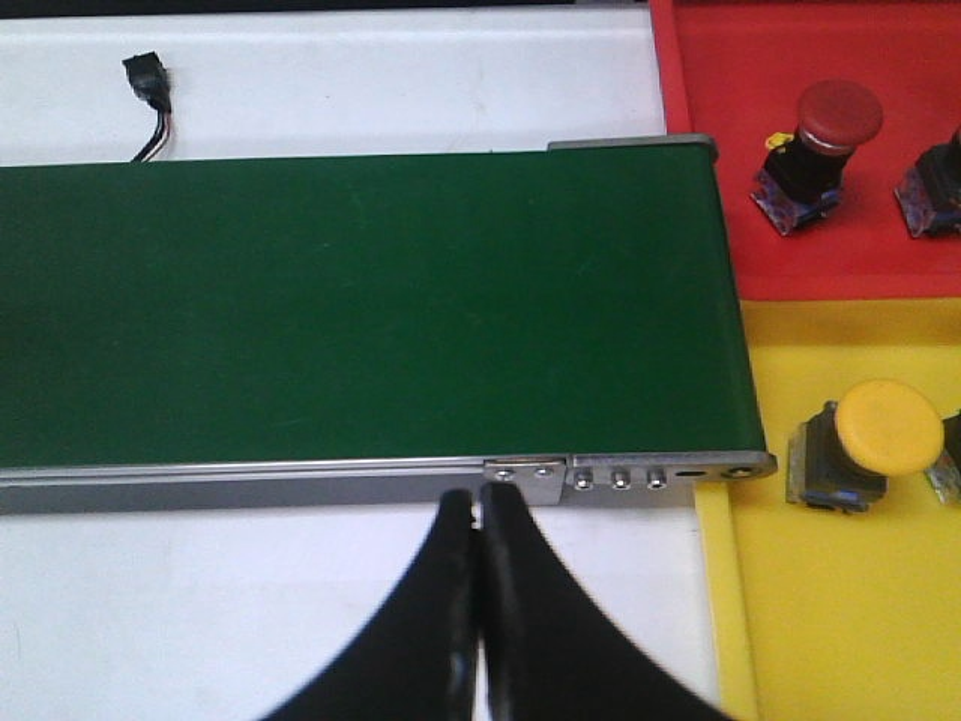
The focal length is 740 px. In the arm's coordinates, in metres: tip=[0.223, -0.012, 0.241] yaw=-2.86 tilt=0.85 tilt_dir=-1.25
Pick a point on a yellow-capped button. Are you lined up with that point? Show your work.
Yellow-capped button: pixel (889, 427)
Going straight down, the gripper lands at: (522, 666)
Gap right in the picture ≈ 0.141 m
Gap up in the picture ≈ 0.073 m
Picture right, in the arm's axes = (cos(yaw), sin(yaw)) = (cos(-2.86), sin(-2.86)) = (-0.961, -0.278)
Picture up, in the arm's axes = (-sin(yaw), cos(yaw)) = (0.278, -0.961)
Move = gap right × picture right + gap up × picture up = 0.141 × (-0.961, -0.278) + 0.073 × (0.278, -0.961) = (-0.115, -0.109) m
Goal = tip + move = (0.223, -0.012) + (-0.115, -0.109) = (0.108, -0.121) m
Distance to move = √((-0.115)² + (-0.109)²) = 0.158 m
Lined up (within 0.02 m)? 0.158 ≥ 0.02, so no
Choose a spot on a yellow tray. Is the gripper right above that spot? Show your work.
Yellow tray: pixel (835, 607)
Going straight down, the gripper lands at: (522, 666)
Gap right in the picture ≈ 0.135 m
Gap up in the picture ≈ 0.021 m
Picture right, in the arm's axes = (cos(yaw), sin(yaw)) = (cos(-2.86), sin(-2.86)) = (-0.961, -0.278)
Picture up, in the arm's axes = (-sin(yaw), cos(yaw)) = (0.278, -0.961)
Move = gap right × picture right + gap up × picture up = 0.135 × (-0.961, -0.278) + 0.021 × (0.278, -0.961) = (-0.124, -0.058) m
Goal = tip + move = (0.223, -0.012) + (-0.124, -0.058) = (0.099, -0.070) m
Distance to move = √((-0.124)² + (-0.058)²) = 0.137 m
Lined up (within 0.02 m)? 0.137 ≥ 0.02, so no
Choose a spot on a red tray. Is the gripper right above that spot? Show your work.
Red tray: pixel (739, 59)
Going straight down, the gripper lands at: (522, 666)
Gap right in the picture ≈ 0.150 m
Gap up in the picture ≈ 0.341 m
Picture right, in the arm's axes = (cos(yaw), sin(yaw)) = (cos(-2.86), sin(-2.86)) = (-0.961, -0.278)
Picture up, in the arm's axes = (-sin(yaw), cos(yaw)) = (0.278, -0.961)
Move = gap right × picture right + gap up × picture up = 0.150 × (-0.961, -0.278) + 0.341 × (0.278, -0.961) = (-0.049, -0.369) m
Goal = tip + move = (0.223, -0.012) + (-0.049, -0.369) = (0.174, -0.381) m
Distance to move = √((-0.049)² + (-0.369)²) = 0.372 m
Lined up (within 0.02 m)? 0.372 ≥ 0.02, so no
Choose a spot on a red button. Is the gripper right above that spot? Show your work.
Red button: pixel (838, 111)
Going straight down, the gripper lands at: (522, 666)
Gap right in the picture ≈ 0.157 m
Gap up in the picture ≈ 0.224 m
Picture right, in the arm's axes = (cos(yaw), sin(yaw)) = (cos(-2.86), sin(-2.86)) = (-0.961, -0.278)
Picture up, in the arm's axes = (-sin(yaw), cos(yaw)) = (0.278, -0.961)
Move = gap right × picture right + gap up × picture up = 0.157 × (-0.961, -0.278) + 0.224 × (0.278, -0.961) = (-0.089, -0.259) m
Goal = tip + move = (0.223, -0.012) + (-0.089, -0.259) = (0.134, -0.271) m
Distance to move = √((-0.089)² + (-0.259)²) = 0.274 m
Lined up (within 0.02 m)? 0.274 ≥ 0.02, so no
